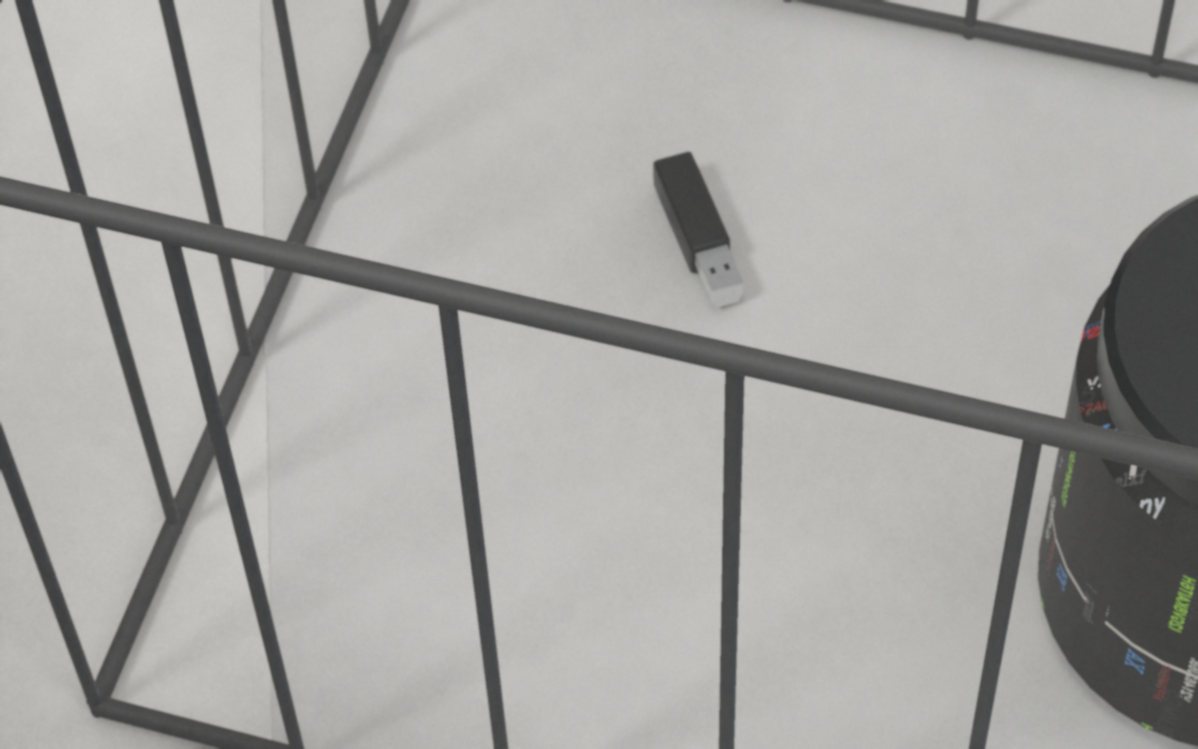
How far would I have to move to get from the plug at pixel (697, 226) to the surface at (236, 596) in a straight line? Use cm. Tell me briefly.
Close to 14.1 cm.

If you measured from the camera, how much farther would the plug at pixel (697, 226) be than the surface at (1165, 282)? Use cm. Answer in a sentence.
The gap is 12.6 cm.

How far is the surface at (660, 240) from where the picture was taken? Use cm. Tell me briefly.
Estimated at 71.3 cm.

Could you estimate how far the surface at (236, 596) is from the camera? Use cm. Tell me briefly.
66.1 cm or so.

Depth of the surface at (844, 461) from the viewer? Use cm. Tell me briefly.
Maybe 67.7 cm.

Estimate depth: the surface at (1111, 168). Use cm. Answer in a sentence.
It's about 72.2 cm away.

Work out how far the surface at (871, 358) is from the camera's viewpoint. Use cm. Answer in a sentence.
The camera is 69.3 cm from the surface at (871, 358).

